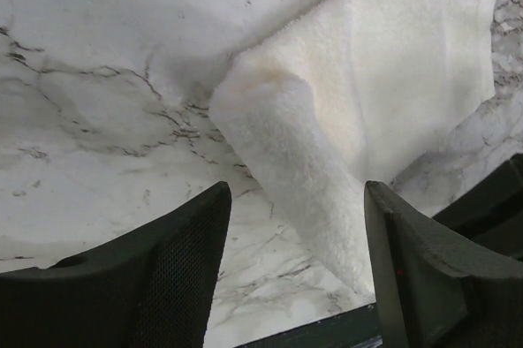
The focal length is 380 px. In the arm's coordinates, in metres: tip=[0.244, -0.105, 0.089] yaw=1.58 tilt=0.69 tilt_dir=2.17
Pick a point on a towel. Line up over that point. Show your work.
Towel: at (336, 101)
Going straight down, the gripper lands at: (246, 142)
Error right in the image ≈ 0.067 m
Error up in the image ≈ -0.002 m
Image right, in the arm's axes = (cos(yaw), sin(yaw)) = (cos(1.58), sin(1.58)) = (-0.009, 1.000)
Image up, in the arm's axes = (-sin(yaw), cos(yaw)) = (-1.000, -0.009)
Move = error right × image right + error up × image up = 0.067 × (-0.009, 1.000) + (-0.002) × (-1.000, -0.009) = (0.001, 0.067) m
Target = tip + move = (0.244, -0.105) + (0.001, 0.067) = (0.245, -0.038) m
Distance to move = √(0.001² + 0.067²) = 0.067 m
Already lined up (within 0.02 m)? 0.067 ≥ 0.02, so no
